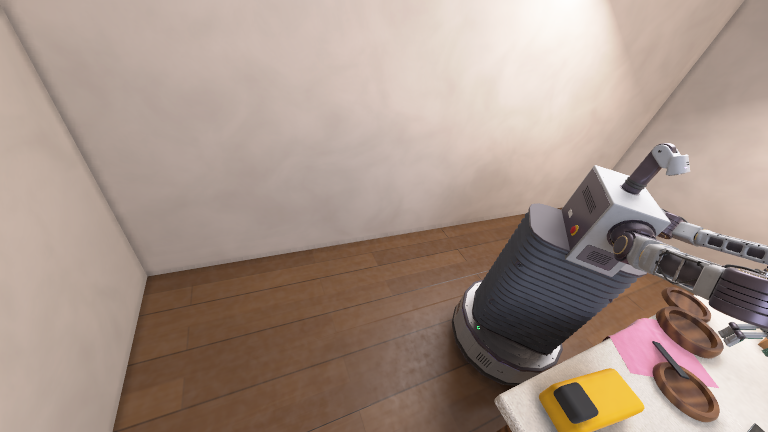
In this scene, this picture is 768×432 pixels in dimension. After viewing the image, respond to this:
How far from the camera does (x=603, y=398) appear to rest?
79.8 centimetres

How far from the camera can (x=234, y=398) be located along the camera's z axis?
53.04 inches

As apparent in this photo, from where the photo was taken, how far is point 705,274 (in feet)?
2.20

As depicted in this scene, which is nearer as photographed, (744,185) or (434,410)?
(434,410)

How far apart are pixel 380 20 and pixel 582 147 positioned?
2.37 meters

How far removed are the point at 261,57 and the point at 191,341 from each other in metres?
1.48

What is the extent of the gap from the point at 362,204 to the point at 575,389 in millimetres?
1569

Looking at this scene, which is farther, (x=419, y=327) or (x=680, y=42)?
(x=680, y=42)

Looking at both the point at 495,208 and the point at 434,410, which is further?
the point at 495,208

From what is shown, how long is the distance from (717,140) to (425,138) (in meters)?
2.72

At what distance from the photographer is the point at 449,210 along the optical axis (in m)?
2.52

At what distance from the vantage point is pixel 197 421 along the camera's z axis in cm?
125.8

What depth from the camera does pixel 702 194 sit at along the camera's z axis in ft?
8.55

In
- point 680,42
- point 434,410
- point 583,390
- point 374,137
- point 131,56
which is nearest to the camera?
point 583,390

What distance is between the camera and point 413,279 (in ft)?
6.91

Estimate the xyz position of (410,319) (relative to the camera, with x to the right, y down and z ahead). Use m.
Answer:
(0.173, 0.675, 1.843)

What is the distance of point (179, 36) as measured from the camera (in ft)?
3.63

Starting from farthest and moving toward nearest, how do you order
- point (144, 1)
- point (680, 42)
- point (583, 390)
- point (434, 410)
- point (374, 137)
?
point (680, 42) → point (374, 137) → point (434, 410) → point (144, 1) → point (583, 390)

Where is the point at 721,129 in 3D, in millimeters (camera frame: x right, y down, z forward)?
(2932, -751, 2454)

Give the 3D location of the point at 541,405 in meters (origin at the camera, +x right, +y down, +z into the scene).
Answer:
(0.474, 0.570, 0.850)

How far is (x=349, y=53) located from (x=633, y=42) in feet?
7.16

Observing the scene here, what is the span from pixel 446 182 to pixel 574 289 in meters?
1.23

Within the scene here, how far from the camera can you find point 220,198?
1604mm
